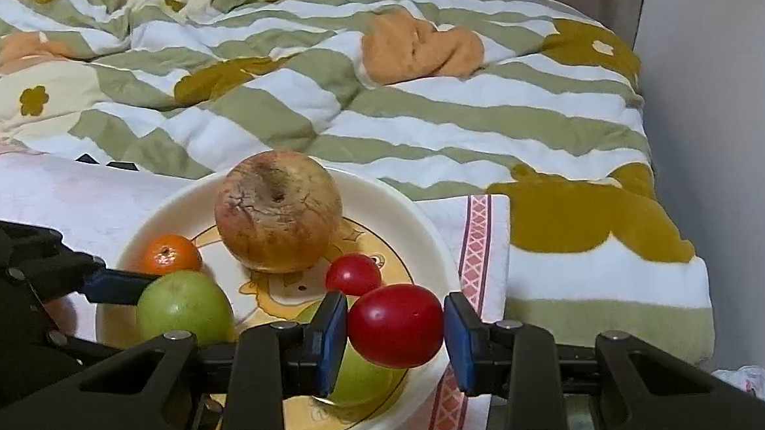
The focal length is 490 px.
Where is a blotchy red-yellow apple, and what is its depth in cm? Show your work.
Location: (278, 208)
Endpoints: (249, 267), (304, 155)
Span in pixels = √((304 - 249)² + (267 - 155)²) = 125 px
Actual span ≈ 7.0 cm
Depth = focal length · actual span / span in pixels = 490 · 7.0 / 125 = 27.4 cm
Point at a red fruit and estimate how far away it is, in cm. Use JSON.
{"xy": [394, 323], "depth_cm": 13.9}
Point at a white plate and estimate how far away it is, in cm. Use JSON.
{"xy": [387, 226], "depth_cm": 30.5}
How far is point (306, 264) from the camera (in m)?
0.267
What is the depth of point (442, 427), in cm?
22.1
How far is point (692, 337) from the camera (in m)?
0.374
